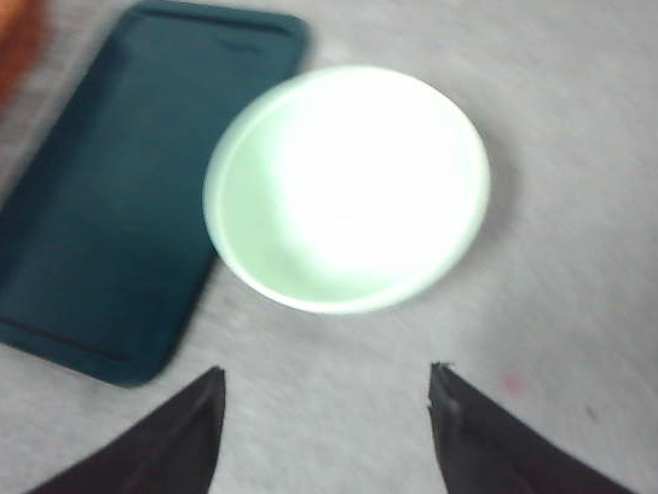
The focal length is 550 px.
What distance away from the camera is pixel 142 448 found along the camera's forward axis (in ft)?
0.283

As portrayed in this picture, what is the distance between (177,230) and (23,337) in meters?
0.108

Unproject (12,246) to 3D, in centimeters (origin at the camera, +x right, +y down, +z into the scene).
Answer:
(-20.4, 0.0, 35.3)

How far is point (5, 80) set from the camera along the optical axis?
40.0 cm

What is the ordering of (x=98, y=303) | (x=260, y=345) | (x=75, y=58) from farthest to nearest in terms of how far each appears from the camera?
1. (x=75, y=58)
2. (x=98, y=303)
3. (x=260, y=345)

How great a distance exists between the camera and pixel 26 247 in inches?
13.80

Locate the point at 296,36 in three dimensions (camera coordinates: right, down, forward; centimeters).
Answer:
(-2.2, -14.3, 37.5)

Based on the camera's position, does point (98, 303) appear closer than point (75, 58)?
Yes

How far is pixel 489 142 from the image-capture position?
32.6 cm

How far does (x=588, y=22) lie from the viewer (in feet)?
1.137

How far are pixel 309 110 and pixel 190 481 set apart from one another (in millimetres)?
246

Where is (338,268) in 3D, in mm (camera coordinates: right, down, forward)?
(5, 12, 313)

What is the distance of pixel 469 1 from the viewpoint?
1.216ft

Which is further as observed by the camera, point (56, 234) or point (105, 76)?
point (105, 76)

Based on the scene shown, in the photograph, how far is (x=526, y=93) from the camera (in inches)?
13.14

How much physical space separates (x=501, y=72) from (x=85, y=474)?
332mm

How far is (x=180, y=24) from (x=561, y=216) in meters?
0.298

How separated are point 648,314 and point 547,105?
0.133 m

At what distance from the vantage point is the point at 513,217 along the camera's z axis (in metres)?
0.304

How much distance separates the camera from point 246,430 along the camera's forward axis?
284 millimetres

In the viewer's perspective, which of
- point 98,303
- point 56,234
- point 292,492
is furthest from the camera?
point 56,234

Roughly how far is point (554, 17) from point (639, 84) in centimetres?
7.0

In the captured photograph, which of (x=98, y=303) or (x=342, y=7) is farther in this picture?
(x=342, y=7)
